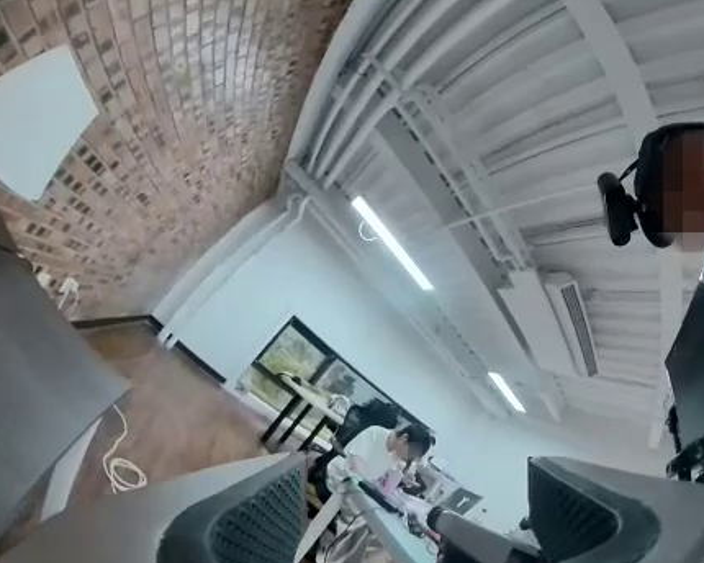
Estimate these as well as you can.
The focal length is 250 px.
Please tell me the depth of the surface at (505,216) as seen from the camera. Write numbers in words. One hundred seventy-three centimetres.
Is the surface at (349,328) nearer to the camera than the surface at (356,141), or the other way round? The surface at (356,141).
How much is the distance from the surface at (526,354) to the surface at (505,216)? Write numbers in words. One hundred eighty-two centimetres.
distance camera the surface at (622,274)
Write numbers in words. One hundred twenty-five centimetres.
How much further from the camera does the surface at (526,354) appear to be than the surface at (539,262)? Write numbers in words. Fifty-two centimetres.
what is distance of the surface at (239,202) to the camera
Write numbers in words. Two hundred eighty-two centimetres.
